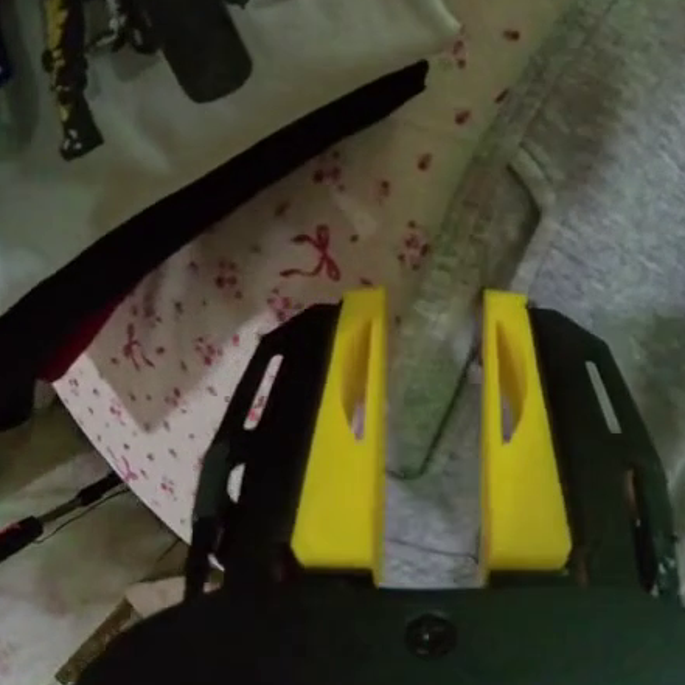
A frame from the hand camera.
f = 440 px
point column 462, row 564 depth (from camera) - 23 centimeters.
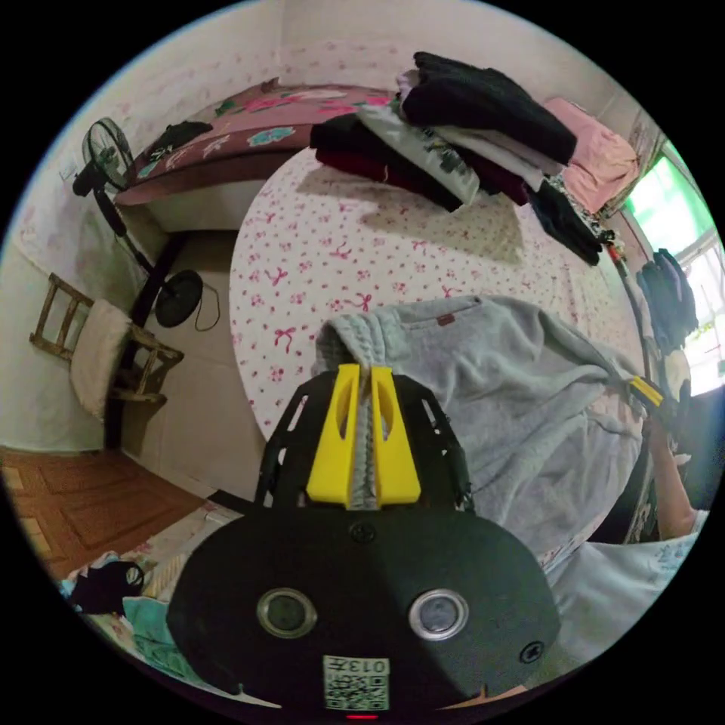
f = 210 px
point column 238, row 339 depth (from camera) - 26 centimeters.
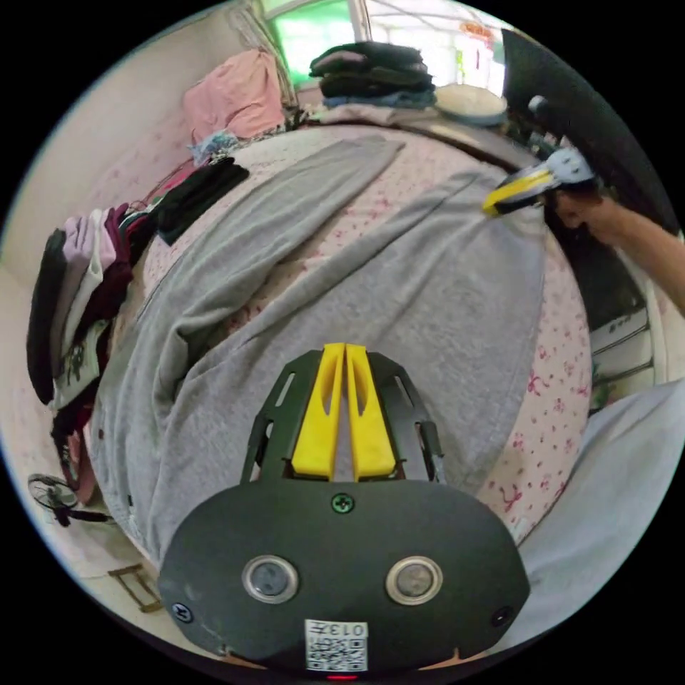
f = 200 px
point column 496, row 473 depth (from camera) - 15 centimeters.
